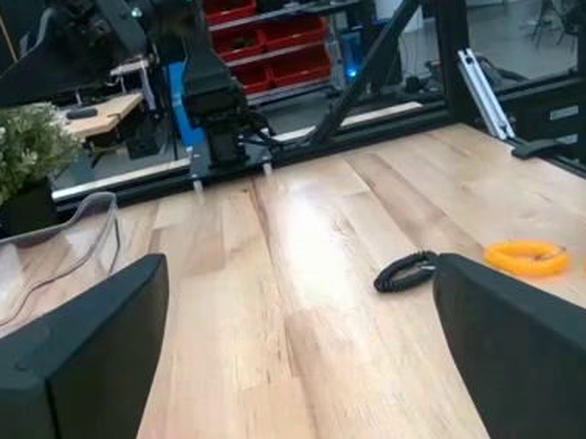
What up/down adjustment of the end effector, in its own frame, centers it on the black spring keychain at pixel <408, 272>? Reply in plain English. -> The up/down move of the end effector in its own frame that lines it up with the black spring keychain at pixel <408, 272> is 15.5 centimetres down.
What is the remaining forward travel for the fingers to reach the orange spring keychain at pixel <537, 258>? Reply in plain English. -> Depth-wise, along the approach, the orange spring keychain at pixel <537, 258> lies in front of the fingers by 27.3 centimetres.
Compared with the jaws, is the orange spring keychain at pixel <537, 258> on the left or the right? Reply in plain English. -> The lateral correction needed for the orange spring keychain at pixel <537, 258> is to the right.
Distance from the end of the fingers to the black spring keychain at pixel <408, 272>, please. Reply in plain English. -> The black spring keychain at pixel <408, 272> sits 34.4 centimetres from the gripper's fingertips.
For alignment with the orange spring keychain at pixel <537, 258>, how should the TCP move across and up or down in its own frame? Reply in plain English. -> To line the gripper up with the orange spring keychain at pixel <537, 258> in its own frame, it should move 21.7 centimetres to the right and 13.6 centimetres down.
